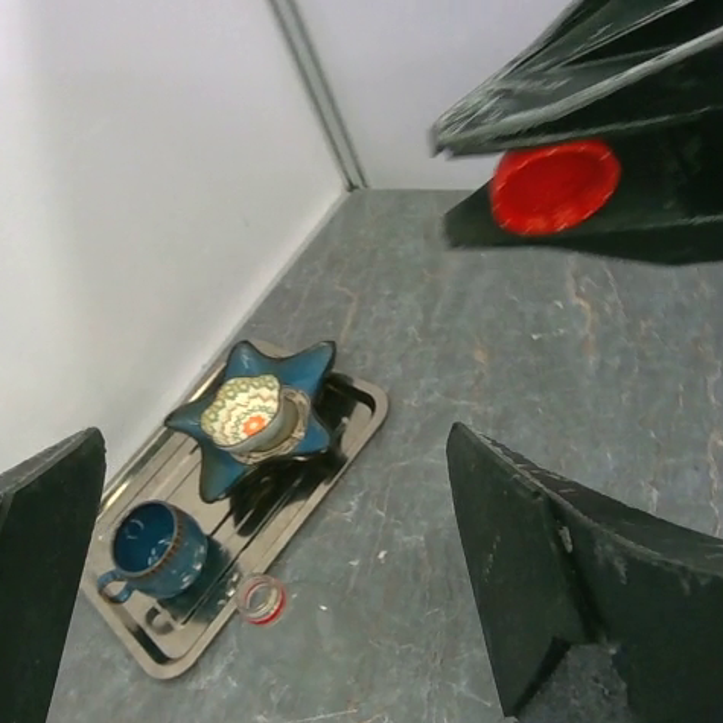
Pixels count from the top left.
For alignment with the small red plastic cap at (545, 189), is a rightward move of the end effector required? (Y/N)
Y
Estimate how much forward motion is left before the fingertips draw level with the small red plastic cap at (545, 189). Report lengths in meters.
Approximately 0.062 m
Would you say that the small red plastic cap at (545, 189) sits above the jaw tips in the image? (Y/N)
Y
